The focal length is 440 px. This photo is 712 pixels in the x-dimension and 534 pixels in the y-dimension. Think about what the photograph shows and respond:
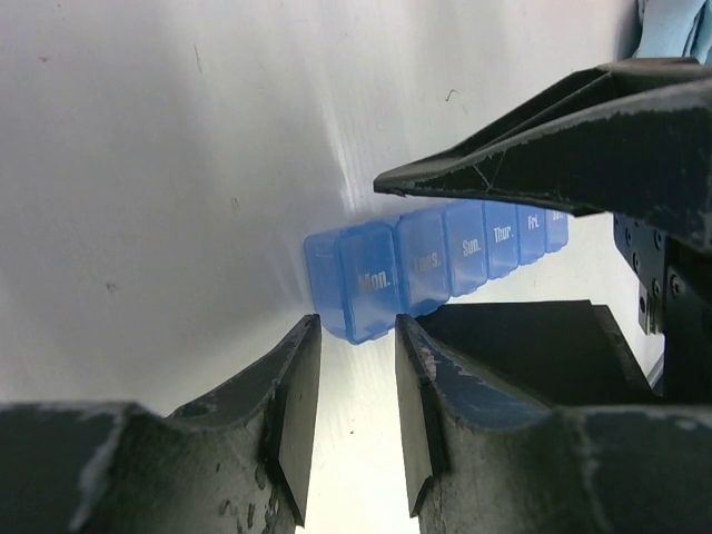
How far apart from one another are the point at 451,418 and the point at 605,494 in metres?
0.04

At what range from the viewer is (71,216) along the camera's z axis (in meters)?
0.11

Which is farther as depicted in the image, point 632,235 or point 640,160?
point 632,235

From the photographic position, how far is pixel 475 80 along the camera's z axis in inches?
8.59

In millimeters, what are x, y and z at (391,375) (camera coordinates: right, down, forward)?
(12, 48, 192)

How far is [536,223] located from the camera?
0.22 metres

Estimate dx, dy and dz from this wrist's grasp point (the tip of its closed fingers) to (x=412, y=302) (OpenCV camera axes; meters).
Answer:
(0.021, -0.006, 0.012)

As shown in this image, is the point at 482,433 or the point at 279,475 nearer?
the point at 482,433

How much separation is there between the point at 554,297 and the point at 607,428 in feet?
0.94

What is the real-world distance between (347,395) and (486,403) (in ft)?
0.36

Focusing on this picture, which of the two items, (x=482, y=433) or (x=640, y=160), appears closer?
(x=482, y=433)

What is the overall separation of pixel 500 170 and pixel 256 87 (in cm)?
8.3

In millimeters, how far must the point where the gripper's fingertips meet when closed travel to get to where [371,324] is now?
5

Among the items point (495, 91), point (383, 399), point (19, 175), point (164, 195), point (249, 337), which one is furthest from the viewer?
point (495, 91)

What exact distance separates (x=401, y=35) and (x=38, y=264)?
156 millimetres

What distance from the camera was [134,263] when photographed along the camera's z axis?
119 millimetres

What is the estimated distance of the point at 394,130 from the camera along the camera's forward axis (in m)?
0.18

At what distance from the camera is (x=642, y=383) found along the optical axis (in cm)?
12.2

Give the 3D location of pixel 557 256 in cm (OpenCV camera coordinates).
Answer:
(13.3, -0.7, 29.6)

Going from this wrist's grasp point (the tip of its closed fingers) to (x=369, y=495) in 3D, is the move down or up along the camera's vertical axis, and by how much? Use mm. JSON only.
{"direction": "down", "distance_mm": 81}

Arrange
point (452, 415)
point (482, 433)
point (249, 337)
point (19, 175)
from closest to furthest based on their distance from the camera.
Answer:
point (482, 433) < point (452, 415) < point (19, 175) < point (249, 337)

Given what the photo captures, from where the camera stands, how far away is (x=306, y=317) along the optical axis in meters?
0.14

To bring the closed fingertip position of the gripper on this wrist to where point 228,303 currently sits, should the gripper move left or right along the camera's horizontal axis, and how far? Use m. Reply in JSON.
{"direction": "left", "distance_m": 0.040}

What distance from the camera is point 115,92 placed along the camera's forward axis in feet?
0.37

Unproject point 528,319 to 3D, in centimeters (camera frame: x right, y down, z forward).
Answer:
(6.0, 1.9, 15.7)

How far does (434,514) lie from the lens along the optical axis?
0.07 metres

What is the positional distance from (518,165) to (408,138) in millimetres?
95
